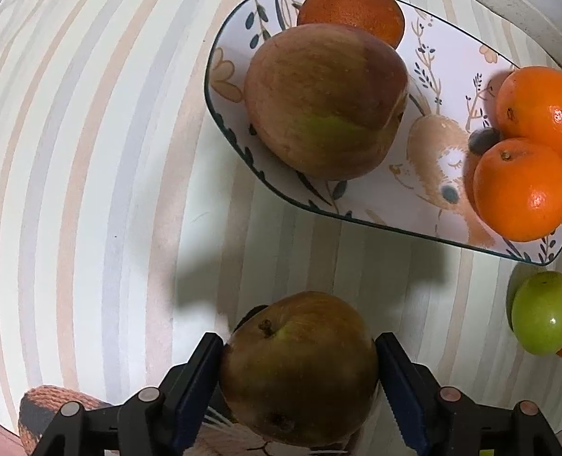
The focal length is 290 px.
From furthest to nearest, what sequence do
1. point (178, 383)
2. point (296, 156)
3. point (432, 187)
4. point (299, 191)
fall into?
1. point (432, 187)
2. point (299, 191)
3. point (296, 156)
4. point (178, 383)

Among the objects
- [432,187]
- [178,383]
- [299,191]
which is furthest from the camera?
[432,187]

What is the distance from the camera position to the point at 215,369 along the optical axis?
0.317 ft

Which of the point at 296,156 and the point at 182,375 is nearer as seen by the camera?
the point at 182,375

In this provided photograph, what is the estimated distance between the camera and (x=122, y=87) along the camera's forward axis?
0.143 m

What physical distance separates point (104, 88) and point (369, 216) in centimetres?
17.3

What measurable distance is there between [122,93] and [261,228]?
121mm

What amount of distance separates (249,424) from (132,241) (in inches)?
4.18

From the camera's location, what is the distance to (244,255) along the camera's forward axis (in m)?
0.143

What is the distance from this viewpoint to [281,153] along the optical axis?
0.105 m

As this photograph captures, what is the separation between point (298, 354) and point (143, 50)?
192 millimetres

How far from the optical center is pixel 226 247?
142mm

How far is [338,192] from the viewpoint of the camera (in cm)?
13.1

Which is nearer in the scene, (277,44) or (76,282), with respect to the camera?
(277,44)

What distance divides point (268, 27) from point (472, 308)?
0.698ft

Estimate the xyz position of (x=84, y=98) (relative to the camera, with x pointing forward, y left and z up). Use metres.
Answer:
(0.140, 0.125, 0.087)

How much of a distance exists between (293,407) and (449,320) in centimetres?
12.6

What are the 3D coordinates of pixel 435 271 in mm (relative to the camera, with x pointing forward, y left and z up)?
(152, -91, -24)

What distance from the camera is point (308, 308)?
0.317 feet

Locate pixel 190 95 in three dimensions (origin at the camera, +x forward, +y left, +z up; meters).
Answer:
(0.146, 0.052, 0.076)

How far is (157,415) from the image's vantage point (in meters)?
0.062

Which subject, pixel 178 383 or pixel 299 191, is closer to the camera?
pixel 178 383

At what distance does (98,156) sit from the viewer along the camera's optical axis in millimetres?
139
